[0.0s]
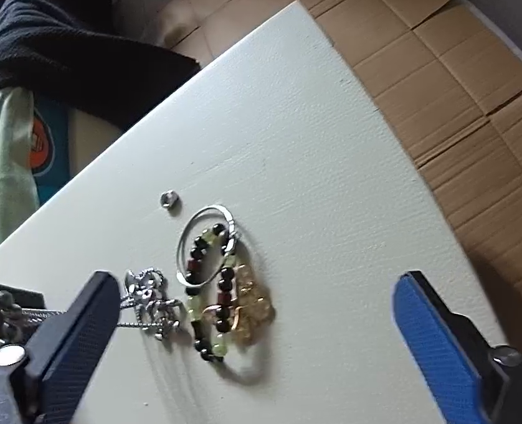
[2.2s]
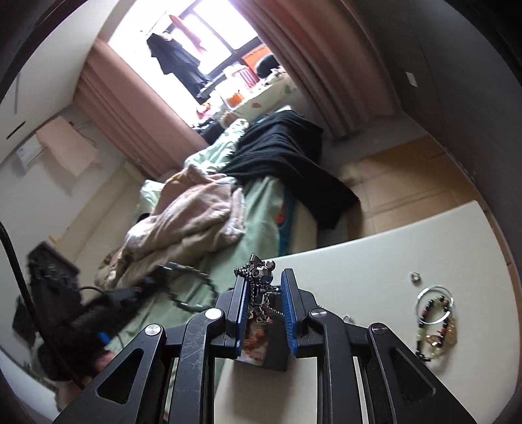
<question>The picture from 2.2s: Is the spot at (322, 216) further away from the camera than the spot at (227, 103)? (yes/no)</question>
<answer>no</answer>
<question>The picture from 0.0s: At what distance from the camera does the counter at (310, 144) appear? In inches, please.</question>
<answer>8.2</answer>
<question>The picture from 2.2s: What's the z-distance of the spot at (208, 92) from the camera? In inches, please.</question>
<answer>58.7</answer>
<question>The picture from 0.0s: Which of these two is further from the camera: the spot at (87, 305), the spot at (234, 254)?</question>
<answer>spot at (234, 254)</answer>
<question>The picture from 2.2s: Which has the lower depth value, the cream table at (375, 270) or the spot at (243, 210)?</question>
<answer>cream table at (375, 270)</answer>
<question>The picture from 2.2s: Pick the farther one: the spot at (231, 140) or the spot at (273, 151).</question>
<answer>spot at (231, 140)</answer>
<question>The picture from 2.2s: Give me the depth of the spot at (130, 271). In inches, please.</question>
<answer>27.5</answer>
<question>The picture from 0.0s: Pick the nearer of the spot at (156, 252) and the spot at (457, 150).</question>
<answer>spot at (156, 252)</answer>
